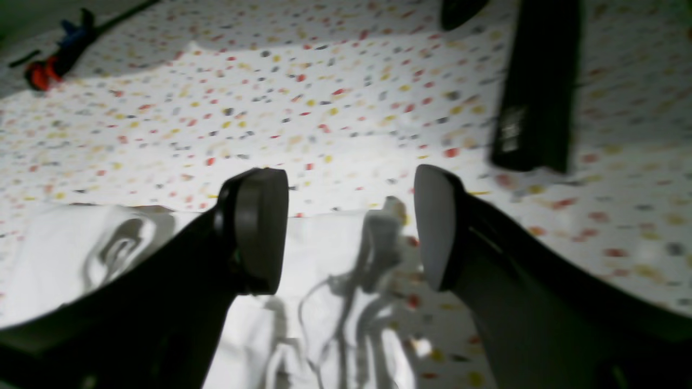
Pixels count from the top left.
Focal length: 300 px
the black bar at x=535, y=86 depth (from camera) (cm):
32.6
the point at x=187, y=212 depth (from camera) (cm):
37.1
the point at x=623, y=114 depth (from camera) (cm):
31.6
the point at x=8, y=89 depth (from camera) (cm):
52.7
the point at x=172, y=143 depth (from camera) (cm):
41.7
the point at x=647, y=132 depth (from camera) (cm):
30.4
